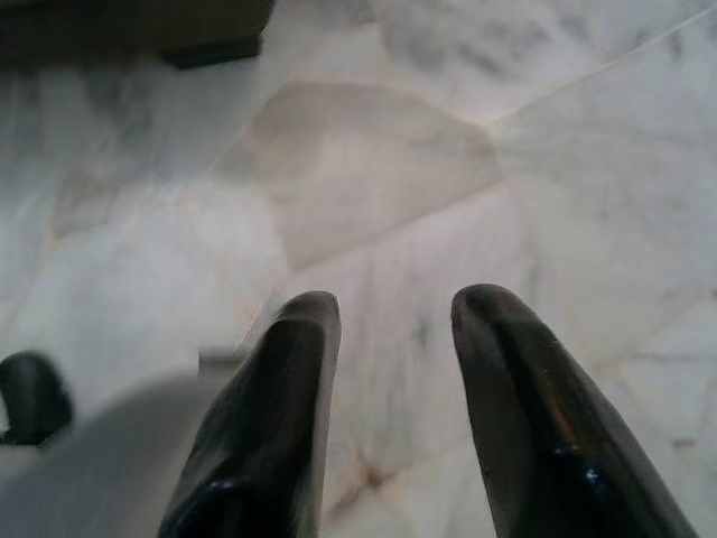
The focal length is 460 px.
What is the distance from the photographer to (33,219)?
0.611 meters

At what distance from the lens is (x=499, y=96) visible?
2.243 feet

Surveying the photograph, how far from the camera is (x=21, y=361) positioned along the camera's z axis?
0.592 m

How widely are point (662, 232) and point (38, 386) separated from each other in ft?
3.027

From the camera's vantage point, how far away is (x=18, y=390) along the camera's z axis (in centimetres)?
57.9

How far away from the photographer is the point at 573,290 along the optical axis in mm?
679

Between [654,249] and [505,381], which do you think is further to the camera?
[654,249]

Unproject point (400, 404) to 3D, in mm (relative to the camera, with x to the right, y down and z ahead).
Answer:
(60, 199, 640)

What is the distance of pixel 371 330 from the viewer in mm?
643

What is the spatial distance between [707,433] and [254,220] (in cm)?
75.0

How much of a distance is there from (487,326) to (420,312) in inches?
22.84

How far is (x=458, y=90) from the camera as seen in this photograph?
67.8 cm

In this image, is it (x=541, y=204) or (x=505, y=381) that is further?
(x=541, y=204)

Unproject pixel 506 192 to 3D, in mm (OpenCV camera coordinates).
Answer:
(223, -107, 677)

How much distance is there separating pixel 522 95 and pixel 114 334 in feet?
2.246

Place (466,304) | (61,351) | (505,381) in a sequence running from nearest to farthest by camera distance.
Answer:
(505,381) → (466,304) → (61,351)

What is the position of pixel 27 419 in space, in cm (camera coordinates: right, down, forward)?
(-42.4, 20.0, 57.6)

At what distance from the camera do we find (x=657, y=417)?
2.226 feet

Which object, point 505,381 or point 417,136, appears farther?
point 417,136

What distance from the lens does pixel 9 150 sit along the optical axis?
24.21 inches

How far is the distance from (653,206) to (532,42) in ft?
1.047

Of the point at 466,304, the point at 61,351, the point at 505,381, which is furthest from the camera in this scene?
the point at 61,351

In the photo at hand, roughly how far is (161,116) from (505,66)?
20.25 inches
